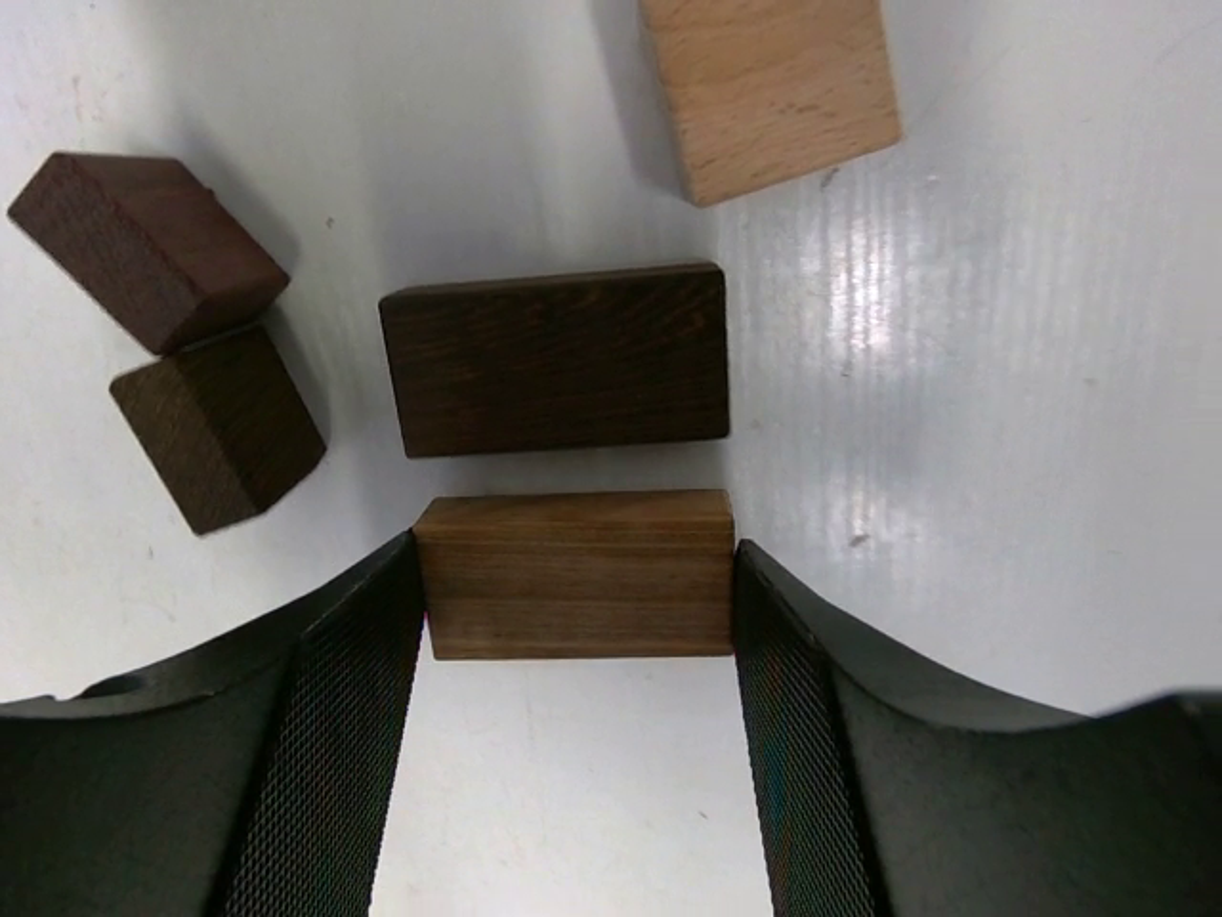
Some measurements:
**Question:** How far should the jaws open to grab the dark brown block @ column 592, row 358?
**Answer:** Just about 1 inch.

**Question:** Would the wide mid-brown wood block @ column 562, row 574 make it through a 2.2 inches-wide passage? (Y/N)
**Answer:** Y

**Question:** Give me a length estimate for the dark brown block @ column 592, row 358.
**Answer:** Around 2 inches, longest side.

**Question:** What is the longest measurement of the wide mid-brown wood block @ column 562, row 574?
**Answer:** It's about 2 inches long.

